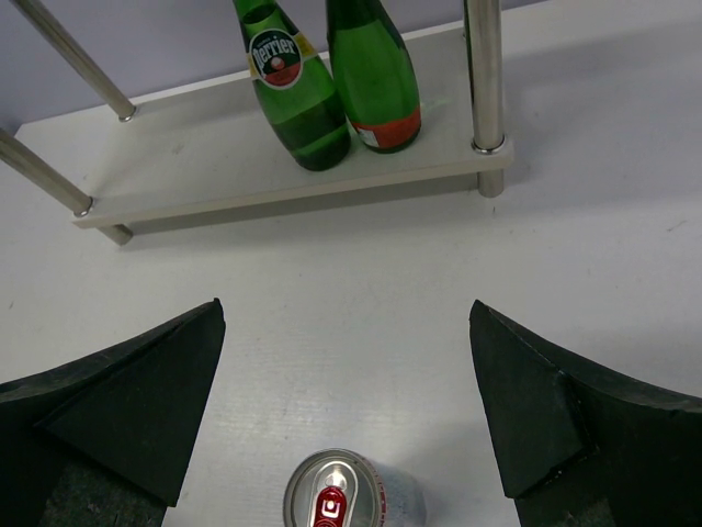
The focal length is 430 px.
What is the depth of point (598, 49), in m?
0.484
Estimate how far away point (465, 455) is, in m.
0.321
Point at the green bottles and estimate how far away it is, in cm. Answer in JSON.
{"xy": [298, 111], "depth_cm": 35.8}
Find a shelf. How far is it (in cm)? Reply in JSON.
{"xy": [221, 182], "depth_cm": 45.7}
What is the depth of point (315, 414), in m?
0.370
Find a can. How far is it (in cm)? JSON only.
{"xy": [339, 500], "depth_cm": 20.8}
